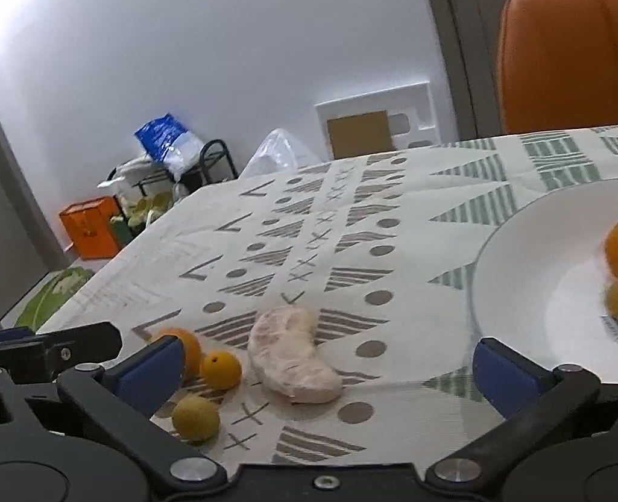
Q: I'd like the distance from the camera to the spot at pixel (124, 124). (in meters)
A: 2.13 metres.
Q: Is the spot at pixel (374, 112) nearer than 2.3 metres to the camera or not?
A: Yes.
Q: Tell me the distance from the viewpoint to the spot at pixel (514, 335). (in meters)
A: 0.21 metres.
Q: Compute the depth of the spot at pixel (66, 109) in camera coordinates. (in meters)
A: 2.20 metres.
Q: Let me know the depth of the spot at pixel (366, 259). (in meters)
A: 0.34 metres.
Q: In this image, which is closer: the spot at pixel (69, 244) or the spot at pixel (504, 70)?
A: The spot at pixel (504, 70).
